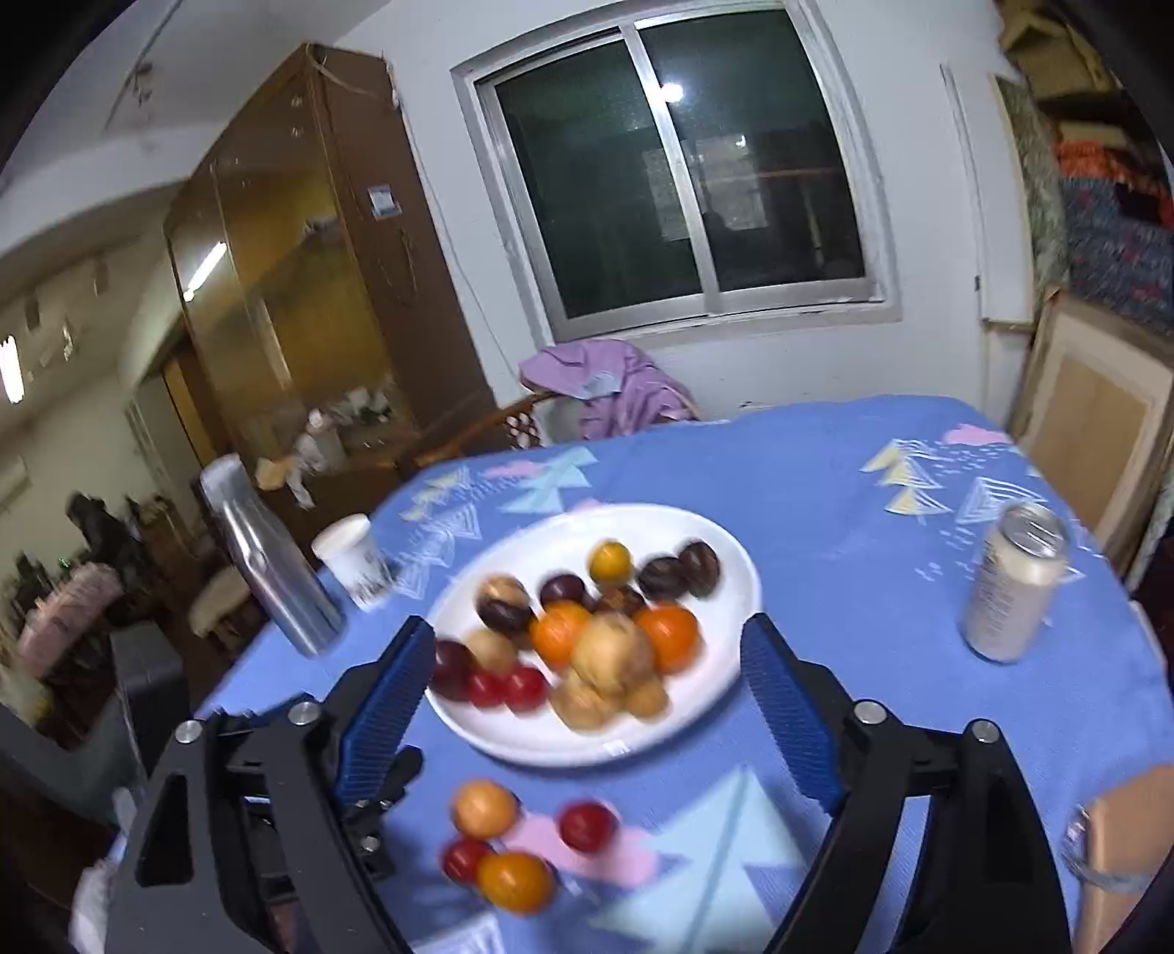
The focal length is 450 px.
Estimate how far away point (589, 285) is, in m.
1.449
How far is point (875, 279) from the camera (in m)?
1.072
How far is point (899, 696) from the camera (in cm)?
21.3
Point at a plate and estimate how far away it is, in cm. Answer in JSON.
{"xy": [556, 544], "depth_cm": 42.8}
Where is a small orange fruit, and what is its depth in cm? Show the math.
Pixel: (556, 630)
Edges: (542, 658), (571, 601)
Span in pixels = sqrt((571 - 542)^2 + (658 - 601)^2) = 64 px
Actual span ≈ 4.5 cm
Distance = focal length * actual span / span in pixels = 450 * 4.5 / 64 = 31.6 cm
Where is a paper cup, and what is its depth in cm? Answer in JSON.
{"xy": [348, 551], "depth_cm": 41.9}
